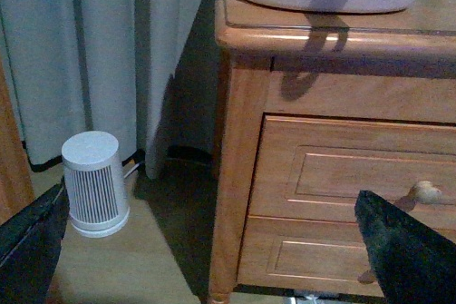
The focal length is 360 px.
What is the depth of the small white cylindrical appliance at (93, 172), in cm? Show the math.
Physical span ≈ 22.9 cm
Edge pixels: (88, 132), (103, 237)
Apparent span = √((103 − 88)² + (237 − 132)²) = 106 px
Depth = focal length × physical span / apparent span = 360 × 22.9 / 106 = 77.8 cm
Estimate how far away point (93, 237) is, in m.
0.77
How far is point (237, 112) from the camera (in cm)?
37.5
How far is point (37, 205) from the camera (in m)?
0.09
